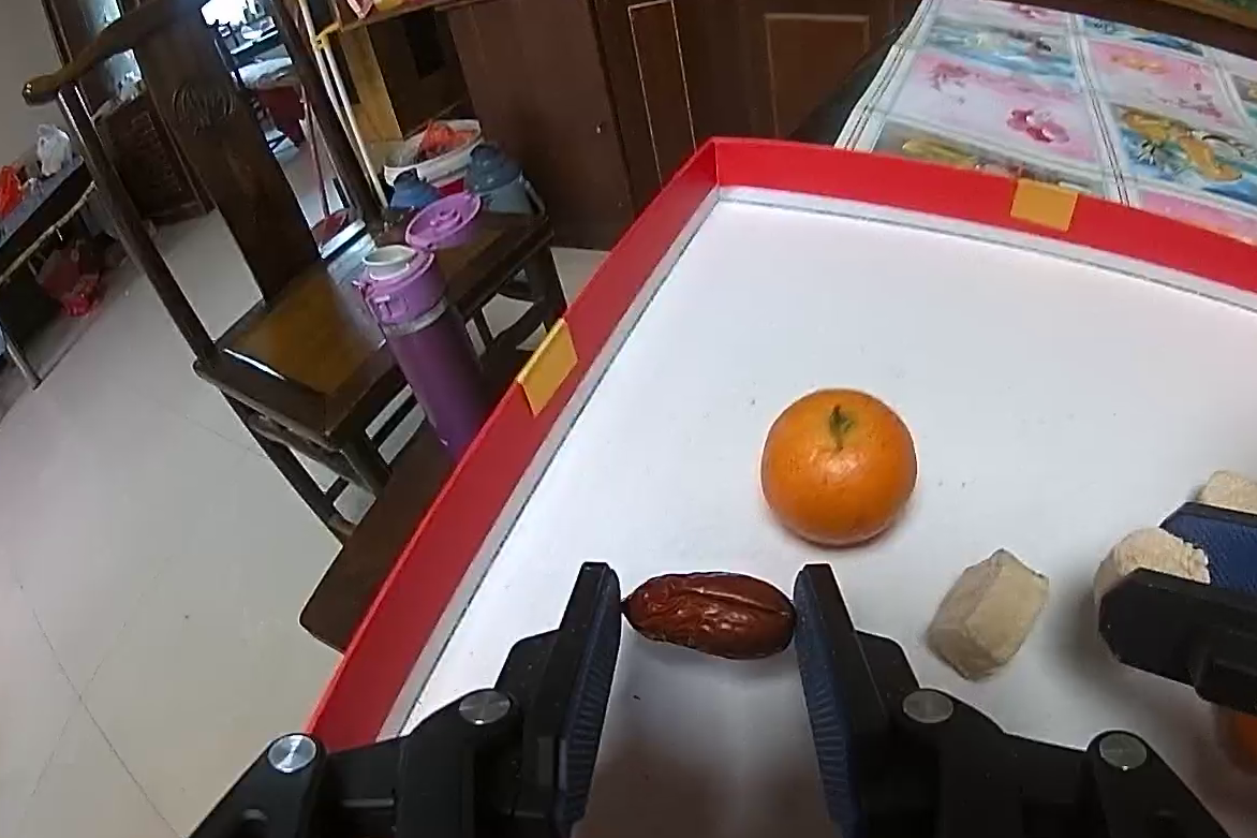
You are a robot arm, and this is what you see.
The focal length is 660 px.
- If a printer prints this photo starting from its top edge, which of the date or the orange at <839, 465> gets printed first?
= the orange
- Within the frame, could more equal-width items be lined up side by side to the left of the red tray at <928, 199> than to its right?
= yes
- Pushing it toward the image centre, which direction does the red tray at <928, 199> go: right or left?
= left
